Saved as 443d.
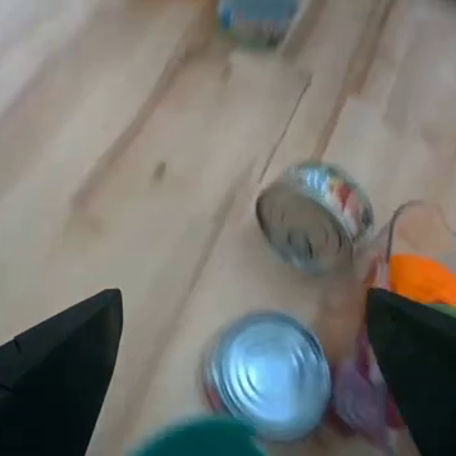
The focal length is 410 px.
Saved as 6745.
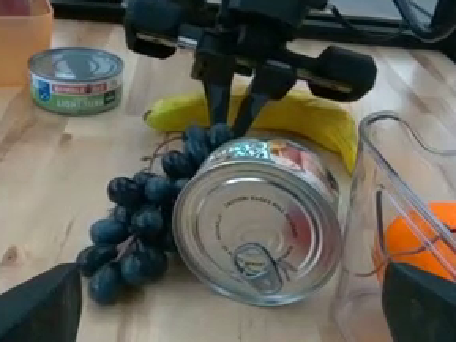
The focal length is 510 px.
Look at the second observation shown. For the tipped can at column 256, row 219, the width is 8.2 cm.
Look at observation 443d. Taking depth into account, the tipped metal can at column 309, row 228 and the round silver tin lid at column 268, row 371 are 10.5 cm apart.
